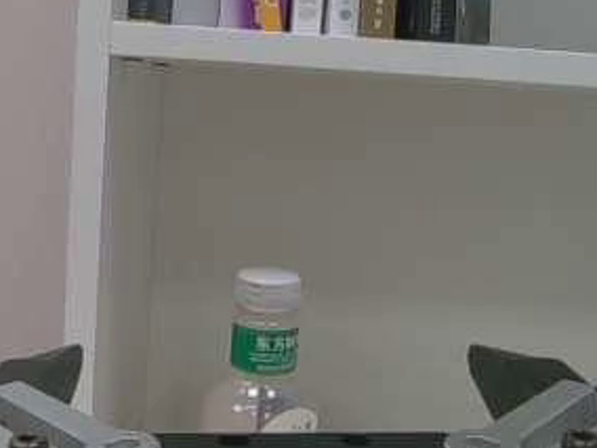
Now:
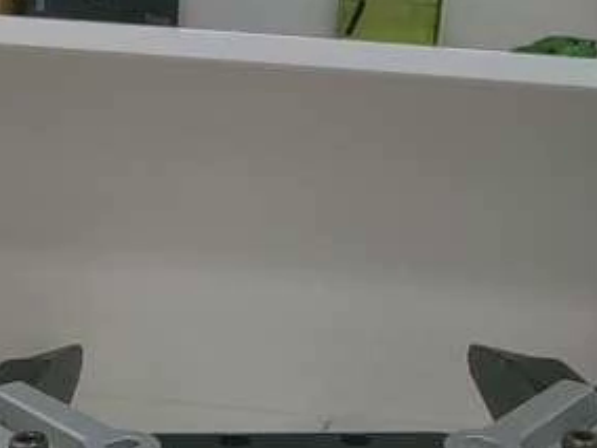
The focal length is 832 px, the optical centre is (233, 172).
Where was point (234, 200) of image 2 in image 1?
[537, 241]
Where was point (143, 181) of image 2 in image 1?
[435, 221]
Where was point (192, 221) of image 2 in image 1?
[488, 265]
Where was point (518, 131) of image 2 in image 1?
out of view
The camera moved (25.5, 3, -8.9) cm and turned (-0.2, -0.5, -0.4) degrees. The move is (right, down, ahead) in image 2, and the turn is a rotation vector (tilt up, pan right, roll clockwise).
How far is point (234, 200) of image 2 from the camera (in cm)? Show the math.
In image 1: (537, 241)
Lens distortion: small
Without the rotation = (537, 241) rotated by (0.2, 0.5, 0.4) degrees = (545, 240)
Shift in x = 545 − 234 = 311 px
Pixels from centre = 545 − 233 = 312 px
Depth = (focal length × move right − pixels from centre × move ahead) ÷ shift = (832 × 25.5 − 312 × (-8.9)) ÷ 311 = (21216 − (-2776.8)) ÷ 311 = 23992.8 ÷ 311 = 77.1 cm
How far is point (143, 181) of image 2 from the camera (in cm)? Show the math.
In image 1: (435, 221)
Lens distortion: small
Without the rotation = (435, 221) rotated by (0.2, 0.5, 0.4) degrees = (442, 220)
Shift in x = 442 − 143 = 299 px
Pixels from centre = 442 − 233 = 209 px
Depth = (focal length × move right − pixels from centre × move ahead) ÷ shift = (832 × 25.5 − 209 × (-8.9)) ÷ 299 = (21216 − (-1860.1)) ÷ 299 = 23076.1 ÷ 299 = 77.2 cm
